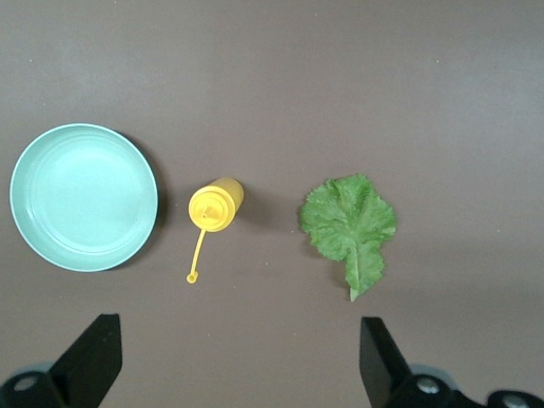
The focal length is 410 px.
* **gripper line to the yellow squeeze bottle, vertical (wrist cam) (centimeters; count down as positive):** -0.6
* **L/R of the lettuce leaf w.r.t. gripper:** right
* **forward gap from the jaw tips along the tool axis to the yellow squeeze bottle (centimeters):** 24.5
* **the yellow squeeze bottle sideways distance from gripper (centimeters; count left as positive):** +4.4
